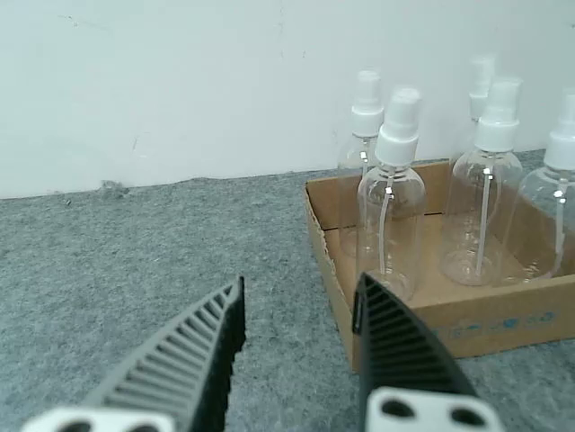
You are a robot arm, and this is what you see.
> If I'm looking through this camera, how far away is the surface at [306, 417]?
28.4 cm
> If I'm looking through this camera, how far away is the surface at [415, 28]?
47.9 cm
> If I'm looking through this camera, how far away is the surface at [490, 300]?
27.2 cm
